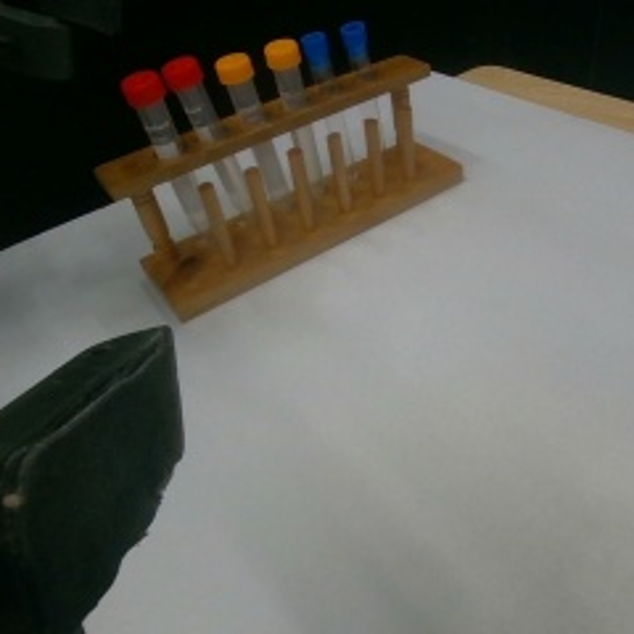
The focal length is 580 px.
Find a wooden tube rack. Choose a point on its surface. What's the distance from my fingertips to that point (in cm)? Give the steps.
Where the fingertips would meet: at (446, 349), depth ≈ 11.2 cm
Wooden tube rack: at (210, 268), depth ≈ 37.6 cm
Forward = object depth − fingertip depth = 37.6 − 11.2 = 26.4 cm
Right of the fingertips ≈ -13.4 cm
Down from the fingertips ≈ -3.8 cm
Straight-line distance = √(forward² + right² + down²) = √(26.4² + (-13.4)² + (-3.8)²) = 29.8 cm
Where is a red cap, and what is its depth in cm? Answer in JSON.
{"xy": [143, 85], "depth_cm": 31.2}
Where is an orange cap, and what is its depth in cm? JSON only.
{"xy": [283, 51], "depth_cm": 35.3}
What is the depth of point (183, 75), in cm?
32.2
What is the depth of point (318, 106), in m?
0.376
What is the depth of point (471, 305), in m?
0.348
